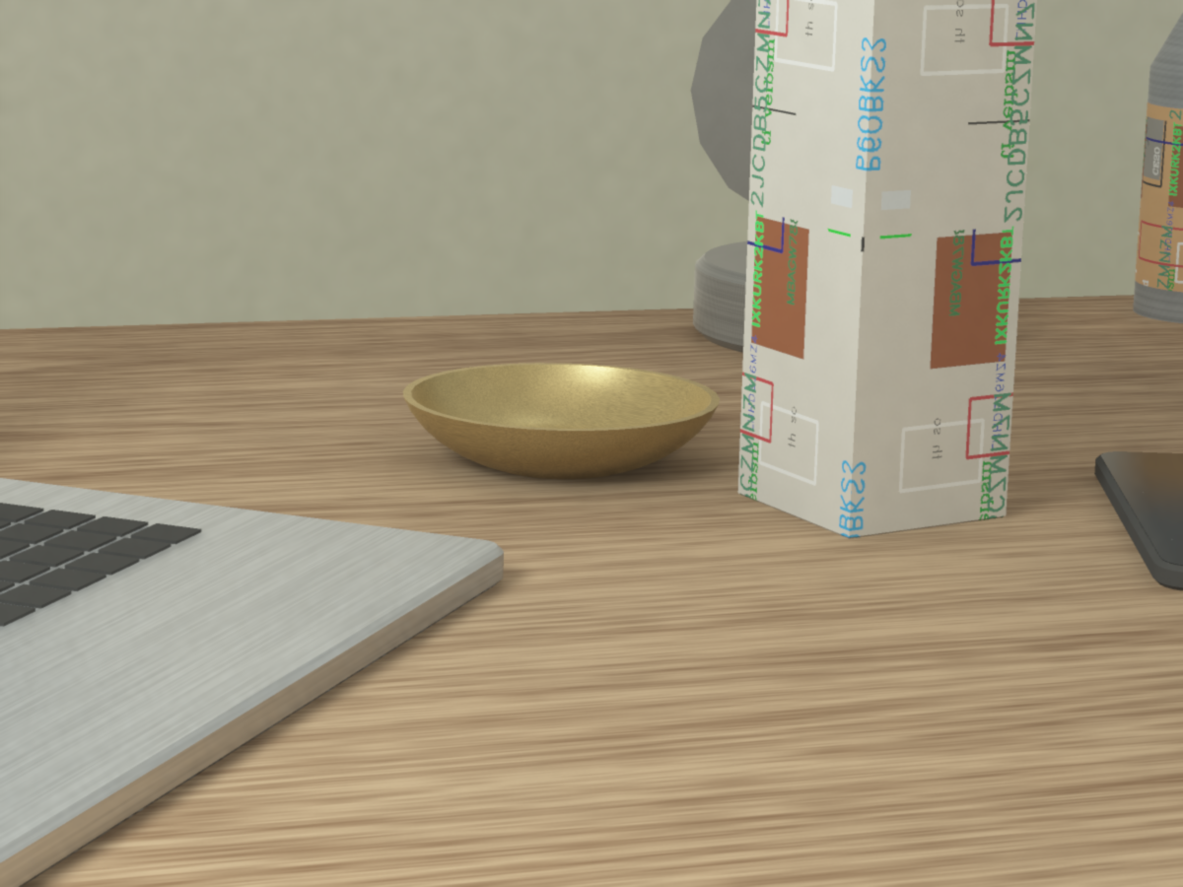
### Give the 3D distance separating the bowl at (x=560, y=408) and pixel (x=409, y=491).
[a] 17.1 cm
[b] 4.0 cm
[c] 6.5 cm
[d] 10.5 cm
[d]

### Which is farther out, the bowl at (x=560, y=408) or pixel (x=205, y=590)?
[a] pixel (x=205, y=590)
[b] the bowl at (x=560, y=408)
[b]

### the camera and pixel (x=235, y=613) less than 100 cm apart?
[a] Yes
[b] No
[a]

